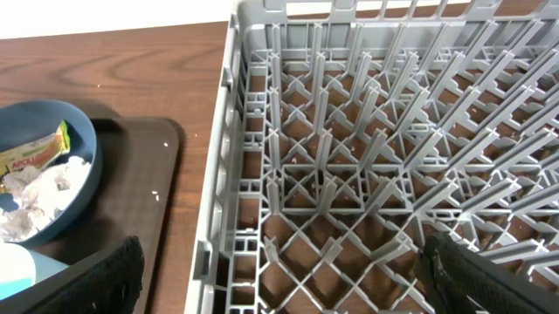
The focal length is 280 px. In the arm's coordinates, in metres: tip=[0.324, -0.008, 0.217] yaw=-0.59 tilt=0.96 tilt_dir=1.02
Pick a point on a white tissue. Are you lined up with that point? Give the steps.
White tissue: pixel (45, 191)
Going straight down, the gripper lands at: (288, 301)
Gap right in the picture ≈ -0.280 m
Gap up in the picture ≈ 0.109 m
Picture right, in the arm's axes = (cos(yaw), sin(yaw)) = (cos(-0.59), sin(-0.59)) = (0.831, -0.556)
Picture up, in the arm's axes = (-sin(yaw), cos(yaw)) = (0.556, 0.831)
Move = gap right · picture right + gap up · picture up = -0.280 · (0.831, -0.556) + 0.109 · (0.556, 0.831) = (-0.172, 0.246) m
Goal = tip + move = (0.324, -0.008) + (-0.172, 0.246) = (0.152, 0.238) m
Length of the move = √((-0.172)² + 0.246²) = 0.300 m
Lined up (within 0.02 m)? 0.300 ≥ 0.02, so no
